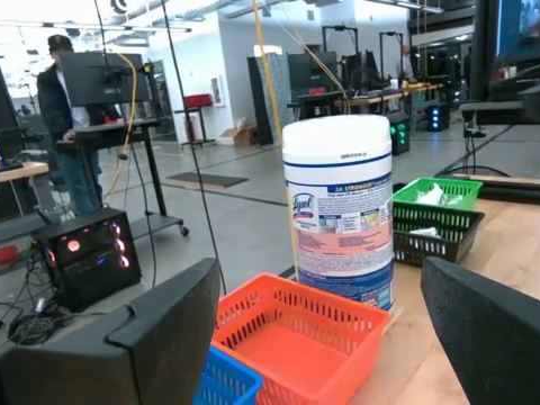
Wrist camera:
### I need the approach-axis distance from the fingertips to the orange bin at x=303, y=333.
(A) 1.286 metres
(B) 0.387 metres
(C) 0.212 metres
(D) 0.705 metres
(C) 0.212 metres

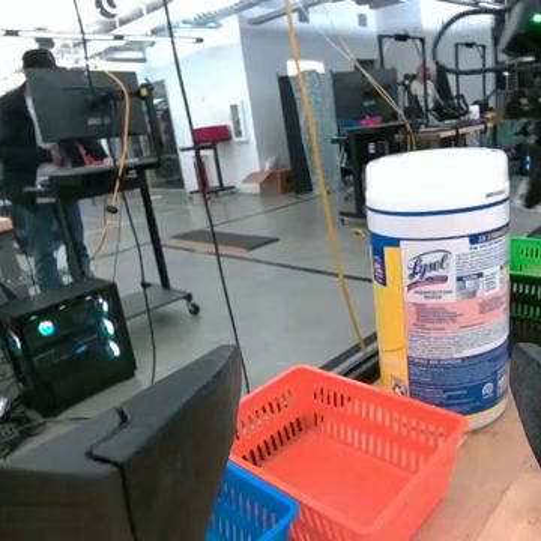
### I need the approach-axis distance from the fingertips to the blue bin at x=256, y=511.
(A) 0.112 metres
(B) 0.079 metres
(A) 0.112 metres

